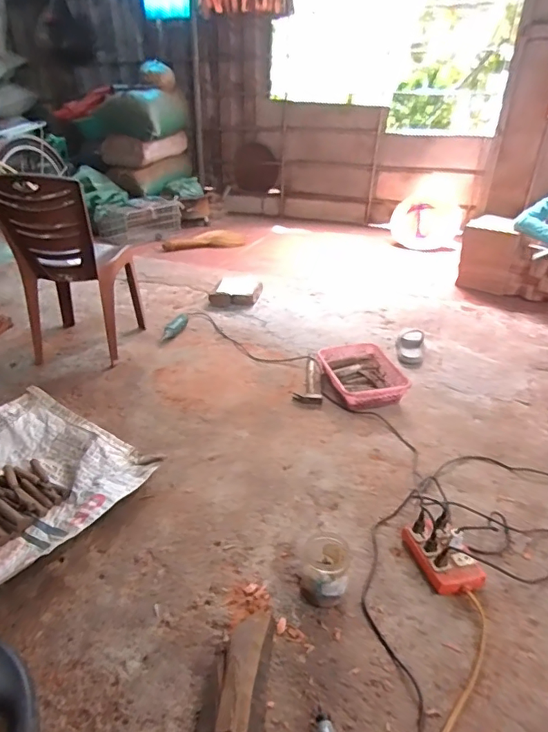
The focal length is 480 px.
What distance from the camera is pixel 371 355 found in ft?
5.563

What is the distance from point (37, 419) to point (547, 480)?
4.444ft

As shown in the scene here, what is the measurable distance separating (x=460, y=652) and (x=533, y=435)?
0.776 m

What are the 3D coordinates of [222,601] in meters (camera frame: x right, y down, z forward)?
(-0.103, 0.467, 0.911)

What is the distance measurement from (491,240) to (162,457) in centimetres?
184.4

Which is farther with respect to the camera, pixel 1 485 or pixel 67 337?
pixel 67 337

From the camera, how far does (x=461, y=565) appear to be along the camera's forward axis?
964mm

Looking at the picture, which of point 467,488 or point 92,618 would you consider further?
point 467,488

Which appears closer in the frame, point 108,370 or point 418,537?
point 418,537

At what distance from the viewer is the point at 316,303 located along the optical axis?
7.147ft

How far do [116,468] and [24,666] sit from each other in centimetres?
50.4

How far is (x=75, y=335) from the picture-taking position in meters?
1.881

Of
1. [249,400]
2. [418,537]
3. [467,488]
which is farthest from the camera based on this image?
[249,400]

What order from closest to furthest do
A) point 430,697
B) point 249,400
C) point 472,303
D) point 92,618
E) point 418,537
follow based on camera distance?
point 430,697 → point 92,618 → point 418,537 → point 249,400 → point 472,303

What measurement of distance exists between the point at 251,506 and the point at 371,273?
163.7cm

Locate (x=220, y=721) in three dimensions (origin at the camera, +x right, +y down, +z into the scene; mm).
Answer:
(-79, 535, 676)

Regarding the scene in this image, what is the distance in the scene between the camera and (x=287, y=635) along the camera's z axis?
85.2cm

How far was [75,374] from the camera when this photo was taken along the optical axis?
1.672 meters

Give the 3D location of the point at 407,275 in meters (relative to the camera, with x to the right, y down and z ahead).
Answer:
(0.665, -0.447, 2.495)

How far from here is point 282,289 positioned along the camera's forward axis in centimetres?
228.1

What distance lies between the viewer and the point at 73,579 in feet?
3.020

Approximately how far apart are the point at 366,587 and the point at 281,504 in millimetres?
290

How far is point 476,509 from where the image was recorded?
1.111 m
